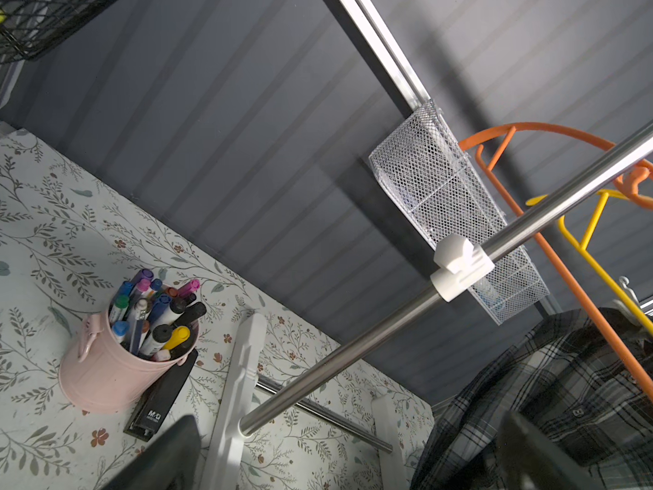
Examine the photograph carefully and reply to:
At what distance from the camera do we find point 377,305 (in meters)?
0.72

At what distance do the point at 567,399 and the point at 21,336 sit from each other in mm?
680

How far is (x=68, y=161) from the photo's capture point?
51.4cm

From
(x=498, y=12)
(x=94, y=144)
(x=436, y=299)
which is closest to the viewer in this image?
(x=436, y=299)

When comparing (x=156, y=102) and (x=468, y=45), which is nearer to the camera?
(x=468, y=45)

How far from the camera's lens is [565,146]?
506mm

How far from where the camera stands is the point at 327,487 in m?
0.50

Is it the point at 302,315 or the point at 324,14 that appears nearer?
the point at 324,14

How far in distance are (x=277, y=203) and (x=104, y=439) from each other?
380mm

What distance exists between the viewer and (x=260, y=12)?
1.391 feet

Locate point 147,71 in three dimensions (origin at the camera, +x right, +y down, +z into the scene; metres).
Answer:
(-0.252, -0.229, 0.462)

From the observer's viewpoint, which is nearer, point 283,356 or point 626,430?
point 626,430

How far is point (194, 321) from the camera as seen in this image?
34.9 cm

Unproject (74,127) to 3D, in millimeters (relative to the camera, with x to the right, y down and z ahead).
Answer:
(-383, -167, 503)

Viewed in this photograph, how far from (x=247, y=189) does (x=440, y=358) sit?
0.66 meters

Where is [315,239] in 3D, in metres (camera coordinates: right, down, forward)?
(-0.020, -0.009, 0.614)

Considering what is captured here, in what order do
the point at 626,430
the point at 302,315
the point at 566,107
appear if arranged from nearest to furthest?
the point at 626,430 → the point at 566,107 → the point at 302,315

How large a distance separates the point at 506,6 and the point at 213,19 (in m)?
0.39

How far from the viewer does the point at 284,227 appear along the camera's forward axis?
0.60 m

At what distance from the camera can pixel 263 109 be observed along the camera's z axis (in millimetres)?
487

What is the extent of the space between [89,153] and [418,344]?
776 millimetres

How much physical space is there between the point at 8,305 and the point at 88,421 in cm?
14.5

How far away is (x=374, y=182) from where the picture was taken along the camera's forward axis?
0.55 metres
